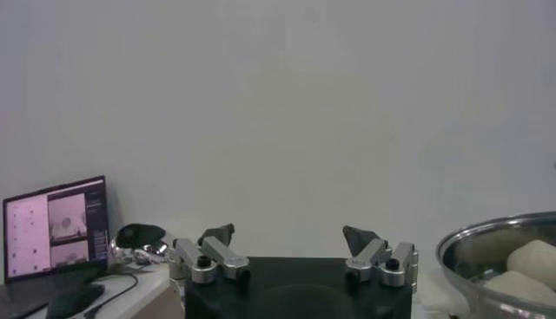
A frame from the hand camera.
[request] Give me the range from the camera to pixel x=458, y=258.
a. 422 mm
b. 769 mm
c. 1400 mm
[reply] a.
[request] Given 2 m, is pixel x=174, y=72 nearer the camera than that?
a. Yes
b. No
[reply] a.
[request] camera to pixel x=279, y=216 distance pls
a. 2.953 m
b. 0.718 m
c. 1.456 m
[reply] b.
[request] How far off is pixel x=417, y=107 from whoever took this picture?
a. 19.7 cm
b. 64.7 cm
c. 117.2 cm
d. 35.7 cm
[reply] b.
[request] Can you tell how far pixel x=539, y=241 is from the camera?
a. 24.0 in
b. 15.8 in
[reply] b.
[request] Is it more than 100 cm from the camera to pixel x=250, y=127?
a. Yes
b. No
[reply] b.
